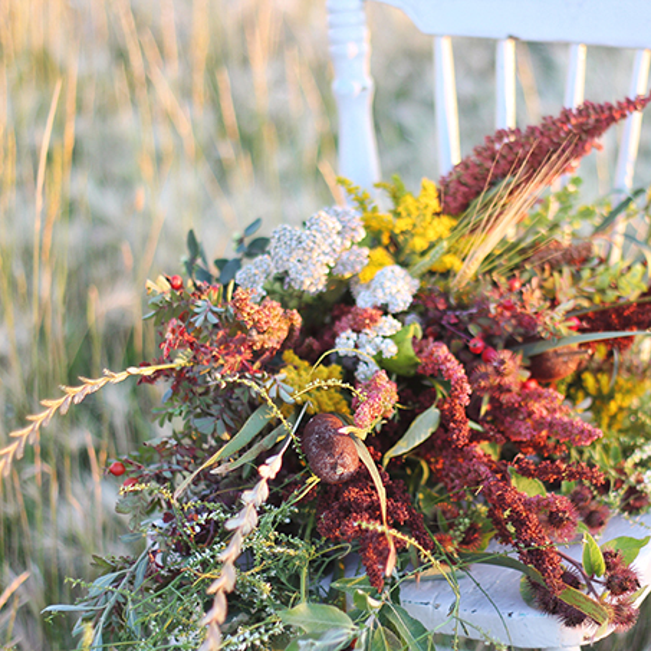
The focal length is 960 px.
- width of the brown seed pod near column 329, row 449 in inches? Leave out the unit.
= 1.4
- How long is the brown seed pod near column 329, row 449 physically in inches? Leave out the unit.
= 2.0
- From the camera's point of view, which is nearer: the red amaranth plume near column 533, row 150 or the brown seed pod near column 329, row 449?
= brown seed pod
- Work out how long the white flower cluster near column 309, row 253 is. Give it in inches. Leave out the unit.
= 4.3
